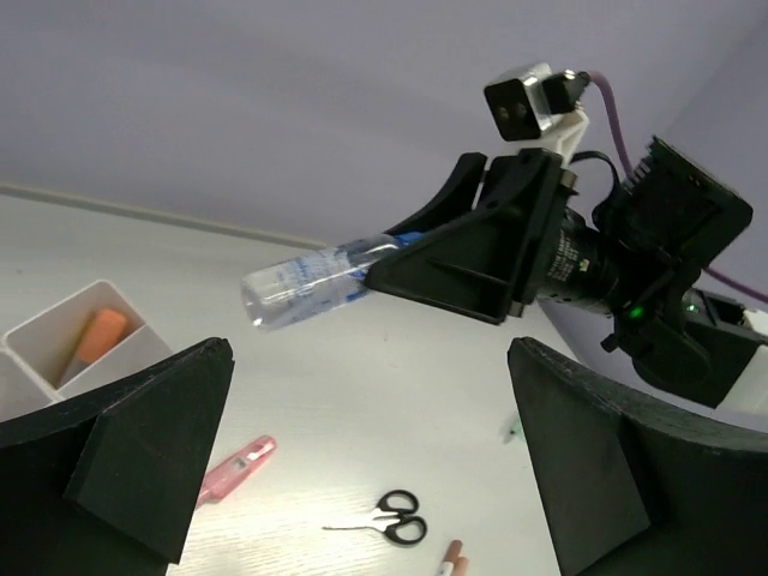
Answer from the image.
Input: If you nudge a selection box from the pink marker at (246, 461) to the blue cap at (406, 239) on this image using arrow keys, do you press right or left?
Output: right
Input: Sweeping your gaze up the frame from its lower edge, which would you notice first, the black-handled scissors at (396, 519) or the blue cap at (406, 239)?
Output: the black-handled scissors
Input: If a divider is placed between the blue cap at (406, 239) and the pink marker at (246, 461), on which side of it in the image does the pink marker at (246, 461) end up, left or right?
Output: left
Input: With y growing downward, would a filter keeping objects whose y is smaller than the y of the blue cap at (406, 239) keep the pink marker at (246, 461)?
Output: no
Input: With depth measured from the camera, does `depth(the black-handled scissors at (396, 519)) < depth(the blue cap at (406, 239))` hold?
Output: no
Input: A laser rangefinder at the camera fires one pulse that strikes both the blue cap at (406, 239) and the black-handled scissors at (396, 519). Does the reflection off the blue cap at (406, 239) come back later?
Output: no
